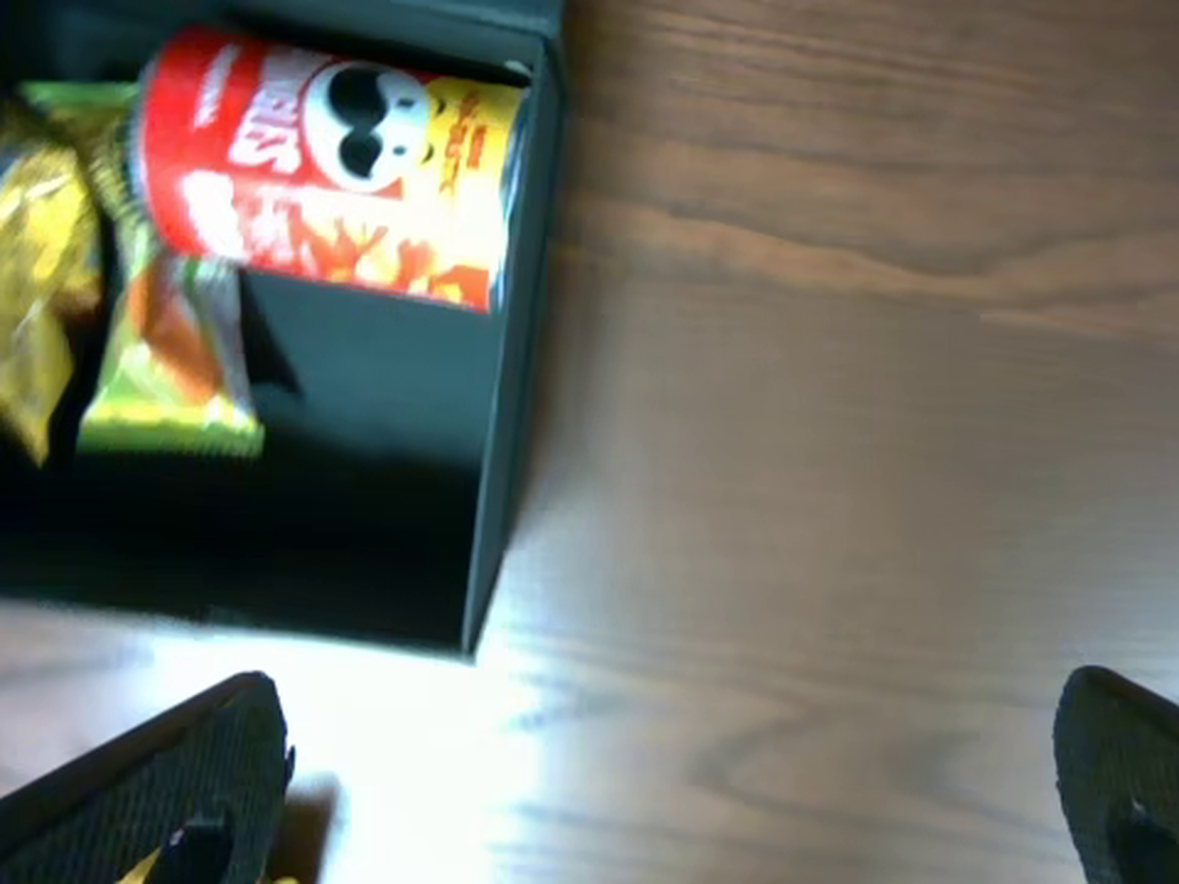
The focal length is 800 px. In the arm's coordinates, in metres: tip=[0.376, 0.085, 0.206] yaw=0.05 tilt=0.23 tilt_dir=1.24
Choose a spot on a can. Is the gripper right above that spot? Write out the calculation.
Can: at (325, 163)
Going straight down, the gripper lands at: (612, 408)
Error right in the image ≈ -0.079 m
Error up in the image ≈ 0.082 m
Image right, in the arm's axes = (cos(yaw), sin(yaw)) = (cos(0.05), sin(0.05)) = (0.999, 0.050)
Image up, in the arm's axes = (-sin(yaw), cos(yaw)) = (-0.050, 0.999)
Move = error right · image right + error up · image up = -0.079 · (0.999, 0.050) + 0.082 · (-0.050, 0.999) = (-0.083, 0.078) m
Target = tip + move = (0.376, 0.085) + (-0.083, 0.078) = (0.293, 0.163) m
Distance to move = √((-0.083)² + 0.078²) = 0.114 m
Lined up (within 0.02 m)? 0.114 ≥ 0.02, so no
